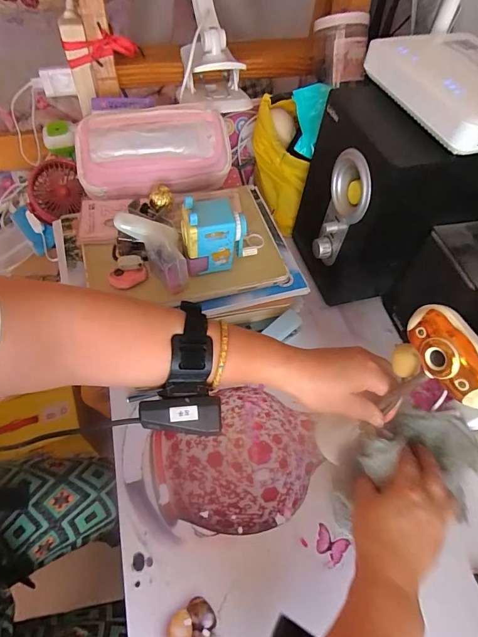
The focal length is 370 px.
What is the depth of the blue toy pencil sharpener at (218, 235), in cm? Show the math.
Endpoints: (214, 197), (214, 272)
Physical span ≈ 8.5 cm
Span in pixels = 272 - 197 = 75 px
Depth = focal length · physical span / span in pixels = 370 · 8.5 / 75 = 41.9 cm
